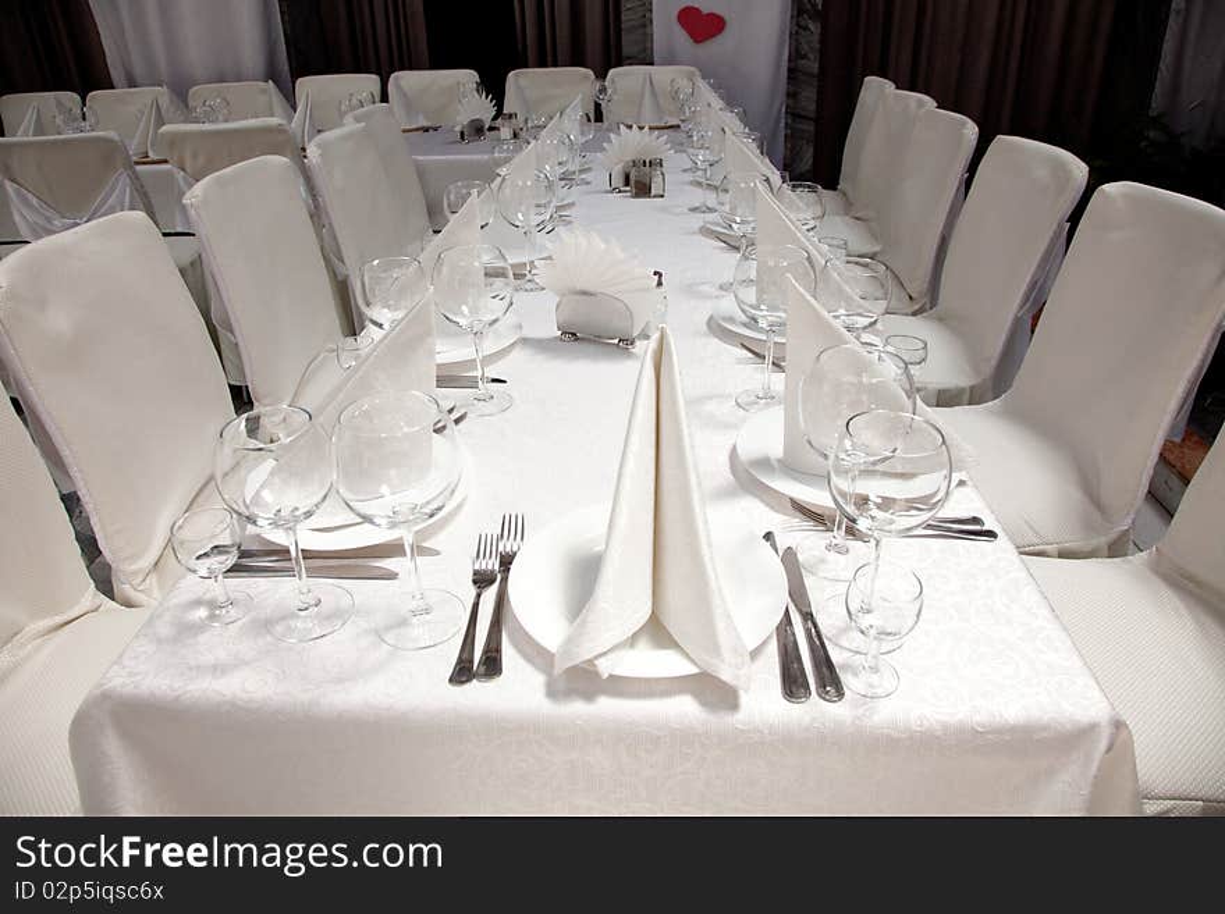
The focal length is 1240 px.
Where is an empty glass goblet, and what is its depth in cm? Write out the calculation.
Location: (402, 497)
Edges: (386, 394), (422, 647)
Size in the image = sqrt((422 - 386)^2 + (647 - 394)^2) = 256 px
Real size ≈ 21.7 cm
Distance = focal length * real size / size in the image = 1240 * 21.7 / 256 = 105.1 cm
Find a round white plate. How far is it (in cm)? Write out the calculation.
Location: (652, 647)
Edges: (512, 580), (785, 600)
Size in the image = sqrt((785 - 512)^2 + (600 - 580)^2) = 274 px
Real size ≈ 22.9 cm
Distance = focal length * real size / size in the image = 1240 * 22.9 / 274 = 103.6 cm
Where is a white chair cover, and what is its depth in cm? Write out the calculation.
Location: (994, 267)
Edges: (938, 404), (1044, 145)
Size in the image = sqrt((1044 - 938)^2 + (404 - 145)^2) = 280 px
Real size ≈ 47.6 cm
Distance = focal length * real size / size in the image = 1240 * 47.6 / 280 = 210.8 cm
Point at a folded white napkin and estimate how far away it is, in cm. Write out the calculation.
Location: (657, 544)
Edges: (613, 672), (663, 327)
Size in the image = sqrt((663 - 613)^2 + (672 - 327)^2) = 349 px
Real size ≈ 27.7 cm
Distance = focal length * real size / size in the image = 1240 * 27.7 / 349 = 98.4 cm
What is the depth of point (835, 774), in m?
0.950
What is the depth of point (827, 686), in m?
0.955
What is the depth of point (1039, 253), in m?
1.972
